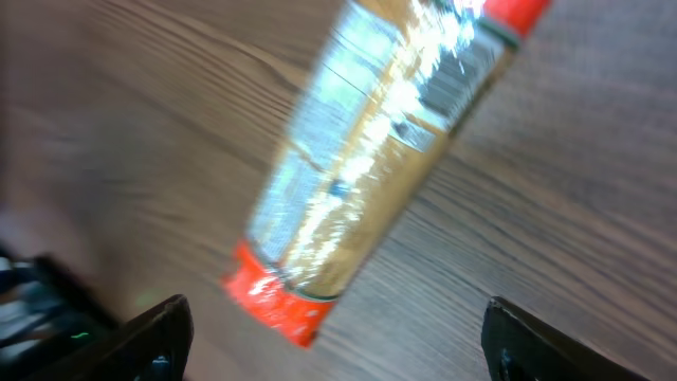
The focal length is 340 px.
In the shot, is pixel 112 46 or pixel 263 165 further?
pixel 112 46

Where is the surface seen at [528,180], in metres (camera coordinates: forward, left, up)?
(0.177, -0.100, 0.004)

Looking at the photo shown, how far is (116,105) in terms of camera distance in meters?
0.312

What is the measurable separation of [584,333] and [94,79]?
42.4 cm

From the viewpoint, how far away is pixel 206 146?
0.274m

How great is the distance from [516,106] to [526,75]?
15 millimetres

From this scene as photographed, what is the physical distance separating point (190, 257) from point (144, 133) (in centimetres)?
12.0

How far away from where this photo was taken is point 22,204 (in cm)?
46.0

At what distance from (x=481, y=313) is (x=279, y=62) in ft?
0.665

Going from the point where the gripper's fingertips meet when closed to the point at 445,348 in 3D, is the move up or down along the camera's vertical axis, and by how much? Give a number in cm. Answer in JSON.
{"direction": "down", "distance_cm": 7.0}

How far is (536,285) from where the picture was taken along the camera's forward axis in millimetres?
188

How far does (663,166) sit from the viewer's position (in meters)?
0.152

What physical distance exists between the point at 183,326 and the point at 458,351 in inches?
7.47

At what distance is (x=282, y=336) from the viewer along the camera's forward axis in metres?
0.292

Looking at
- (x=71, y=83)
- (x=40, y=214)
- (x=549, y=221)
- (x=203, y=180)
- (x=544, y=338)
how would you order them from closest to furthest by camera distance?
(x=544, y=338) → (x=549, y=221) → (x=203, y=180) → (x=71, y=83) → (x=40, y=214)

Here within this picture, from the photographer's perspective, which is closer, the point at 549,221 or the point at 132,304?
the point at 549,221

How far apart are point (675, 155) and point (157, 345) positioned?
20.9 centimetres

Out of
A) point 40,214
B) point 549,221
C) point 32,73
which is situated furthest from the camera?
point 40,214

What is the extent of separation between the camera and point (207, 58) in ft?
0.823

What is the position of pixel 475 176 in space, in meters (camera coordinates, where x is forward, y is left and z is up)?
(0.188, -0.077, 0.007)

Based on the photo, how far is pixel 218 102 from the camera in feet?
0.843

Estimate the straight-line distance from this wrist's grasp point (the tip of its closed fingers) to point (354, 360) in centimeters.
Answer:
19.4

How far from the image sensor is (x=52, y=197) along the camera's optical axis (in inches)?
16.41

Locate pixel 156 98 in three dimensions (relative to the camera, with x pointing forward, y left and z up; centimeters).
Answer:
(28.7, 15.1, 7.6)

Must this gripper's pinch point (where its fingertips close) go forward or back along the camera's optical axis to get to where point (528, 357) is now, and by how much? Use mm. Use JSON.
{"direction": "back", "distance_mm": 21}

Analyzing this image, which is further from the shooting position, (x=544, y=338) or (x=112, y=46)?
(x=112, y=46)

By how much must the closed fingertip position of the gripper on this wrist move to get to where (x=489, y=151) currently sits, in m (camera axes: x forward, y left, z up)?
(0.087, -0.082, 0.055)
